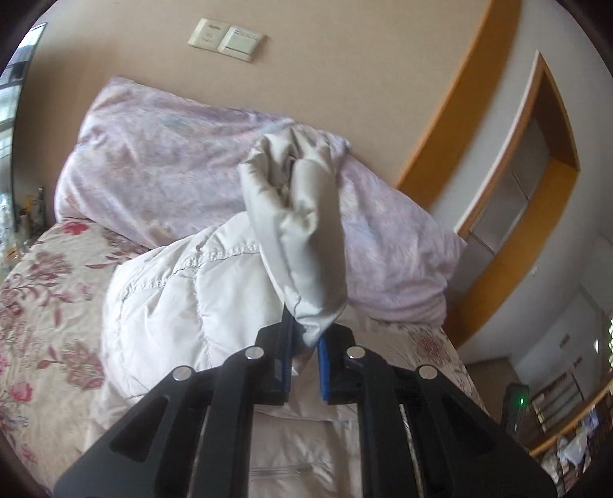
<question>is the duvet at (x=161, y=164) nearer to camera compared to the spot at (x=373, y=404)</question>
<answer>no</answer>
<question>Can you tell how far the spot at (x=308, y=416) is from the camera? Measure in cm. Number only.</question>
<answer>24.7</answer>
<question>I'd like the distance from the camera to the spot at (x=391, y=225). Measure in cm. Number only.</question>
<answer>56.1</answer>
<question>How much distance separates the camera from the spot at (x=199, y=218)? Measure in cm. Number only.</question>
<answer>43.0</answer>
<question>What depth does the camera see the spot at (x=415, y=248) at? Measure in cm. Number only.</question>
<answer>57.8</answer>
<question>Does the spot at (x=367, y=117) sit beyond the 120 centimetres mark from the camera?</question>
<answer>no</answer>
